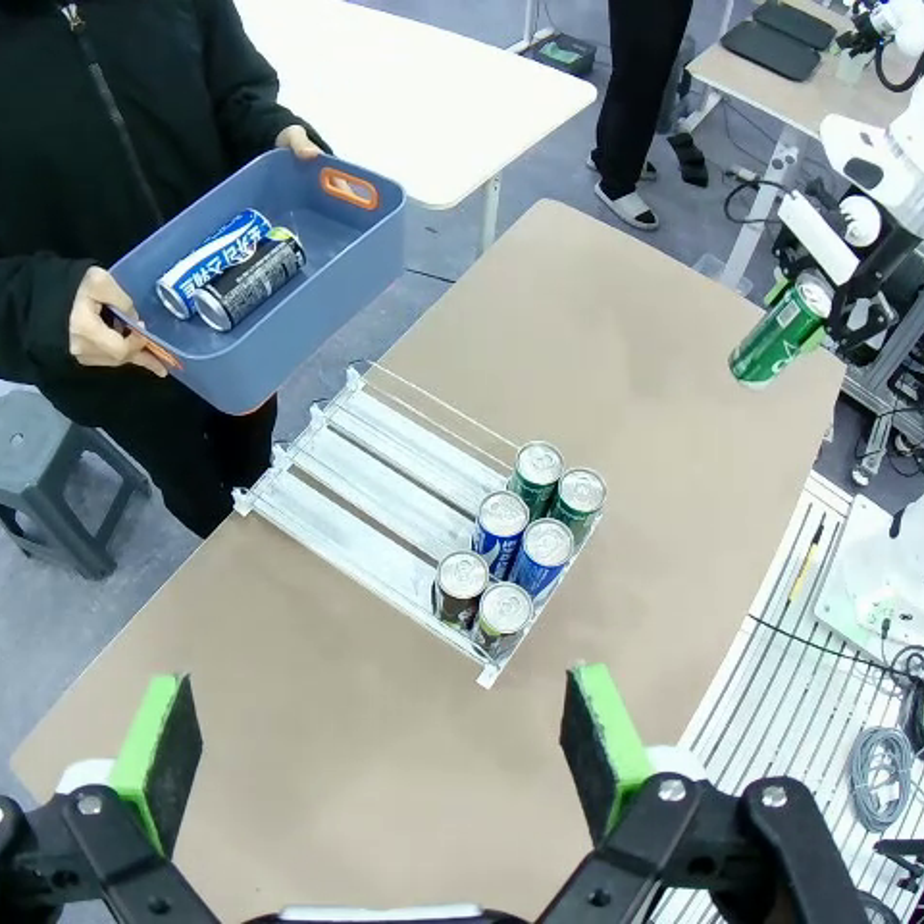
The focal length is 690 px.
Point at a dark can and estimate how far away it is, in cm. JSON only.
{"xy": [249, 283], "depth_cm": 68.9}
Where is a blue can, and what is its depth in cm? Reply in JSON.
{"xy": [505, 514], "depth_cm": 68.3}
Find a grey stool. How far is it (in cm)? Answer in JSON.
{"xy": [29, 447], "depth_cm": 147.0}
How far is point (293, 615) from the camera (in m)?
0.787
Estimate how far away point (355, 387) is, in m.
0.931
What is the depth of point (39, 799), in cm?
67.7
